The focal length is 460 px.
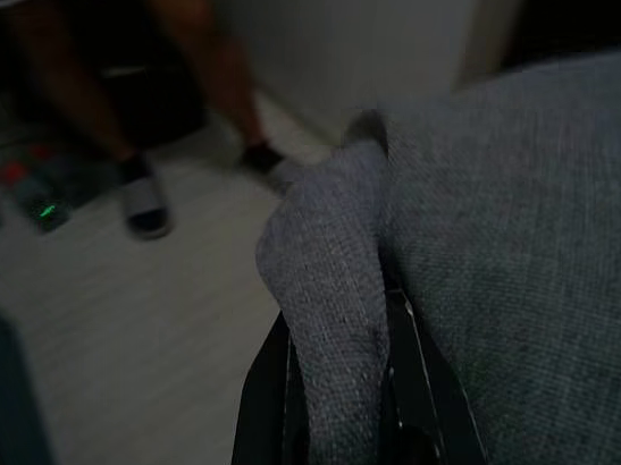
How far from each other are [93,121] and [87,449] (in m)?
0.642

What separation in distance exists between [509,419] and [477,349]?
0.037 feet

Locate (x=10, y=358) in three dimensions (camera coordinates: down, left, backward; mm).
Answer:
(228, 539, -821)

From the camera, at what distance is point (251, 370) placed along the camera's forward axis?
0.242 feet

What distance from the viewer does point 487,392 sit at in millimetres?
73

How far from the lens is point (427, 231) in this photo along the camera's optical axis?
0.303ft

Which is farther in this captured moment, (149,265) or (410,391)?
(149,265)

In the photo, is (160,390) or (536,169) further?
(160,390)

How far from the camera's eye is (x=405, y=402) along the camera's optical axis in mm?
66

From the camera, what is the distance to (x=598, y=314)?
0.072 metres

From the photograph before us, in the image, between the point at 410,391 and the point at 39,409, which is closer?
the point at 410,391

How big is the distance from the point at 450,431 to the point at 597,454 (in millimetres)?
22

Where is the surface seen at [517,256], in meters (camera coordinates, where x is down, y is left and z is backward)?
(0.004, -0.037, -0.082)

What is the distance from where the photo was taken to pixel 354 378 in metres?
0.066

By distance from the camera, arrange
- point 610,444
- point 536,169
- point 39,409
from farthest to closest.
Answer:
point 39,409 → point 536,169 → point 610,444

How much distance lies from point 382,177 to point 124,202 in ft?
3.508

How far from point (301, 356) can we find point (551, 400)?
38 millimetres

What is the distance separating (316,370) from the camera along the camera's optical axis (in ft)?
0.221

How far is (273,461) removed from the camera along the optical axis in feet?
0.198

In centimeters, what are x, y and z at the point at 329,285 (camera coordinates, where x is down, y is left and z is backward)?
(0.8, -0.3, -7.3)

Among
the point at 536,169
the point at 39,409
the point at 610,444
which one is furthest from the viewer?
the point at 39,409

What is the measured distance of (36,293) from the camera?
3.249 ft
